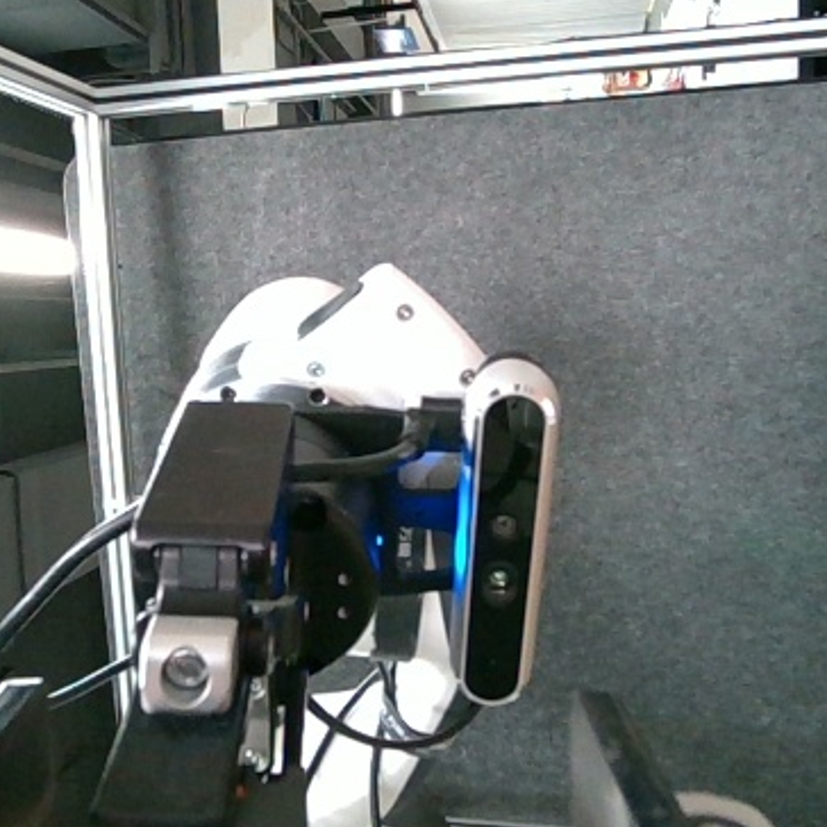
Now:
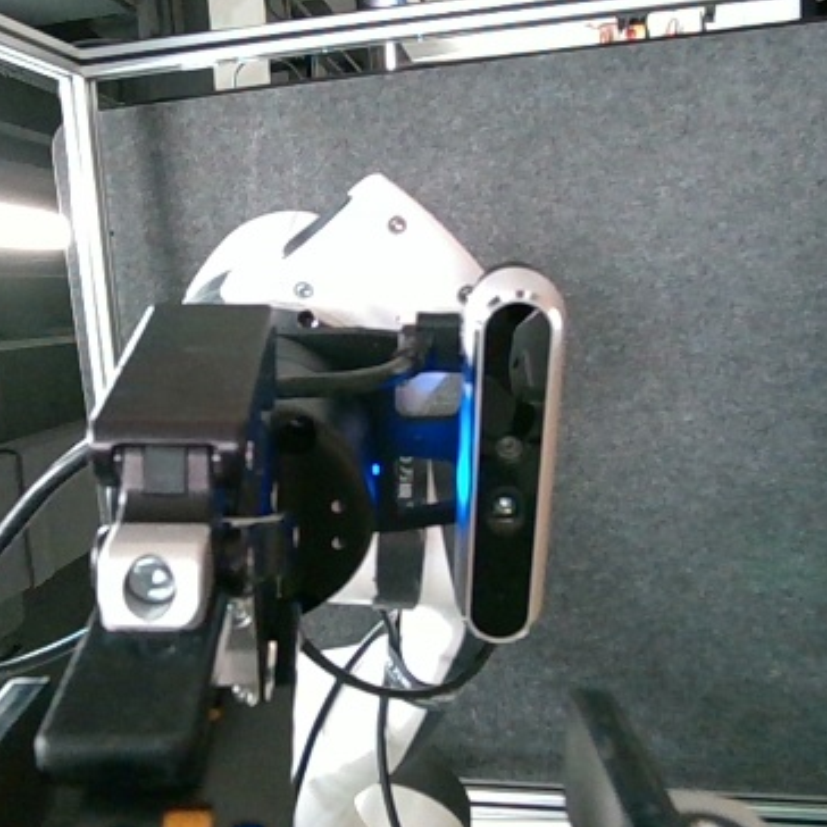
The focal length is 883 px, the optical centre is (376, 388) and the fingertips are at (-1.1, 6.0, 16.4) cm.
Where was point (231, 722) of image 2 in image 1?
[253, 797]
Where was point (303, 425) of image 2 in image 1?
[314, 503]
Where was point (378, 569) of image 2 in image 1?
[377, 625]
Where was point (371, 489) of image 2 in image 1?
[374, 559]
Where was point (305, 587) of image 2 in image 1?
[311, 652]
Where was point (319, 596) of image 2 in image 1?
[324, 661]
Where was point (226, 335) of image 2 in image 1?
[251, 436]
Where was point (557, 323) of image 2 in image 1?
[550, 413]
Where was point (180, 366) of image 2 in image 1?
[211, 469]
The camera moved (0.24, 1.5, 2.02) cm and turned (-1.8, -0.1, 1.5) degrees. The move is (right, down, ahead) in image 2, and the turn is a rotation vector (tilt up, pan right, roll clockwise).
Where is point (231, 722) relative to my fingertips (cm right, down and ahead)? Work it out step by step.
Same point in image 1: (253, 797)
Lens distortion: small
Corrected for the turn = (253, 797) rotated by (1.8, 0.1, -1.5) degrees = (267, 767)
Disparity in y = 767 - 722 = 45 px
Pixels from centre = 767 - 388 = 379 px
Depth = (focal length * move down - pixels from centre * move ahead) / disparity = (883 * 1.5 - 379 * 2.02) / 45 = (1324.5 - 765.58) / 45 = 558.92 / 45 = 12.4 cm
Right of the camera = (x - centre x) * depth / focal length = (231 - 376) * 12.4 / 883 = -2.0 cm
Down from the camera = (y - centre y) * depth / focal length = (722 - 388) * 12.4 / 883 = 4.7 cm
Offset = (right, down, depth) - fingertips = (-2.0, 4.7, 12.4) - (-1.1, 6.0, 16.4) = (-0.9, -1.3, -4.0) cm
Between the fingers? maybe
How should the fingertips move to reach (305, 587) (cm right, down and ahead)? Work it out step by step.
Same point in image 1: (311, 652)
Lens distortion: small
Corrected for the turn = (311, 652) rotated by (1.8, 0.1, -1.5) degrees = (320, 624)
Disparity in y = 624 - 587 = 37 px
Pixels from centre = 624 - 388 = 236 px
Depth = (focal length * move down - pixels from centre * move ahead) / disparity = (883 * 1.5 - 236 * 2.02) / 37 = (1324.5 - 476.72) / 37 = 847.78 / 37 = 22.9 cm
Right of the camera = (x - centre x) * depth / focal length = (305 - 376) * 22.9 / 883 = -1.8 cm
Down from the camera = (y - centre y) * depth / focal length = (587 - 388) * 22.9 / 883 = 5.2 cm
Offset = (right, down, depth) - fingertips = (-1.8, 5.2, 22.9) - (-1.1, 6.0, 16.4) = (-0.7, -0.8, 6.5) cm
Between the fingers? no
